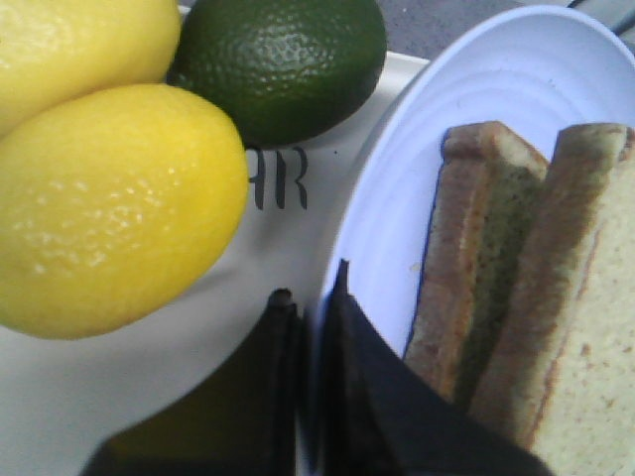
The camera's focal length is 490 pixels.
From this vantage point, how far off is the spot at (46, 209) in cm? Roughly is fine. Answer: 11cm
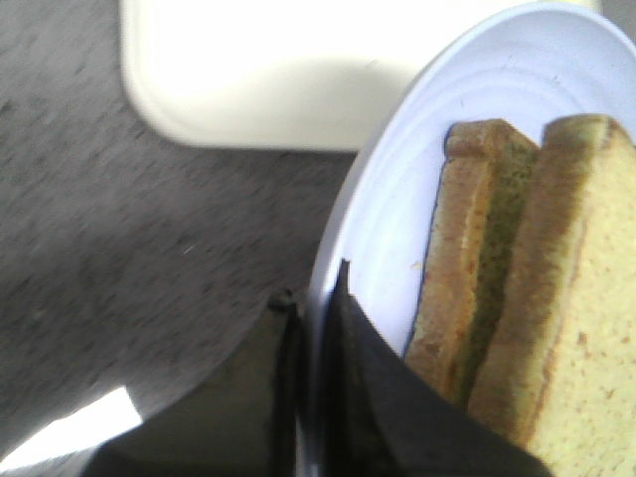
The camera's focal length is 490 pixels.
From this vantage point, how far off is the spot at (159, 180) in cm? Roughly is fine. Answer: 23cm
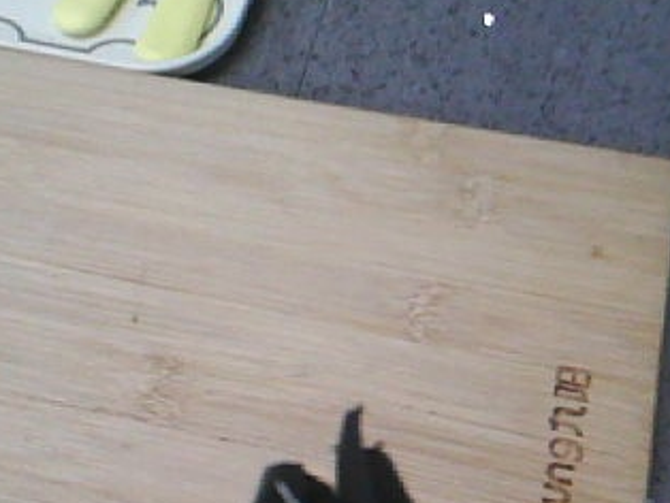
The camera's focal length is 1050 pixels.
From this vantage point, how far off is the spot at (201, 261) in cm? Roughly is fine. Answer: 34cm
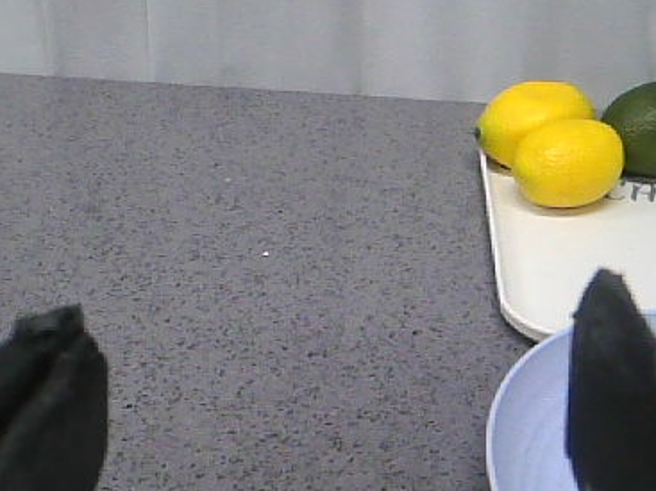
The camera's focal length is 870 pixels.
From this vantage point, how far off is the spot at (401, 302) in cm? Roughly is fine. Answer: 48cm
